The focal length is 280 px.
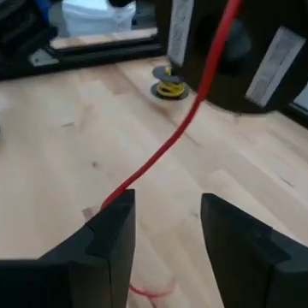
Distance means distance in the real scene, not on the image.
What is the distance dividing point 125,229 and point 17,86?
473 millimetres

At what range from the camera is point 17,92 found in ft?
1.48

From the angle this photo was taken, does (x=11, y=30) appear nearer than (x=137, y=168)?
Yes

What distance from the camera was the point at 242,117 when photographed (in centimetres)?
44.4

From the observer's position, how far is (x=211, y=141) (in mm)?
388

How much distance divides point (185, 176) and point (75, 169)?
0.427 feet

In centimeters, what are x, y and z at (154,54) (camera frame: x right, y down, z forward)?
(0.0, -21.8, 60.9)

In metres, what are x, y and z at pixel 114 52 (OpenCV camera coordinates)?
(-0.083, -0.210, 0.572)

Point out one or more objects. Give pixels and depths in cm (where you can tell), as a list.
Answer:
- black spool [255, 43]: 12.2 cm
- red cord [174, 136]

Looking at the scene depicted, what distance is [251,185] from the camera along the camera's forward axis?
32.8 centimetres

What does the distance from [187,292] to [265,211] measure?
12.7 centimetres

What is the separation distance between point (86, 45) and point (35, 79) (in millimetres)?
162

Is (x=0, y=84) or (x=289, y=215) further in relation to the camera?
(x=0, y=84)

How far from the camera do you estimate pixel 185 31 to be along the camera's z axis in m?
0.14

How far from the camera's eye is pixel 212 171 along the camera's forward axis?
0.34 m

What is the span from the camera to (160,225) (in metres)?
0.28

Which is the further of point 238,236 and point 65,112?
point 65,112

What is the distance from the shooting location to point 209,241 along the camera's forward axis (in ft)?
0.31
